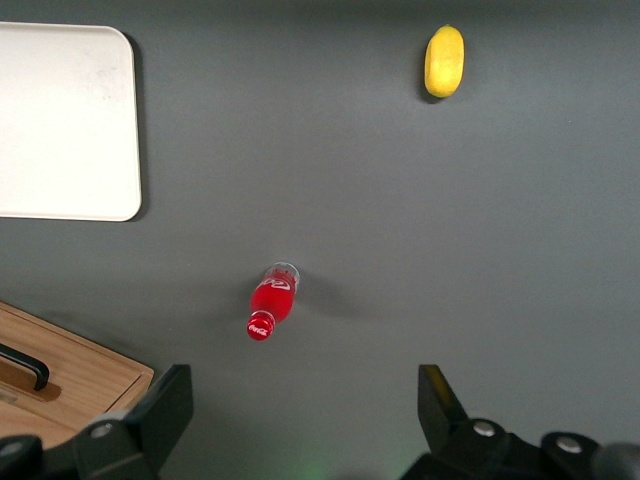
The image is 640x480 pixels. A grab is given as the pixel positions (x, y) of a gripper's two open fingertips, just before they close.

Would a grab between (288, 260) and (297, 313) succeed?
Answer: No

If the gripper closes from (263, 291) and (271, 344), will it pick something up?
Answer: Yes

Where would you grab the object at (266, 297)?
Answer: [[238, 297], [294, 328]]

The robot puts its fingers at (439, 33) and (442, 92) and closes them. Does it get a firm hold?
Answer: No

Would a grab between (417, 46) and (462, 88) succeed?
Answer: Yes

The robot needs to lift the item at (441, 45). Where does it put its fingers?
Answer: [[416, 61], [465, 65]]

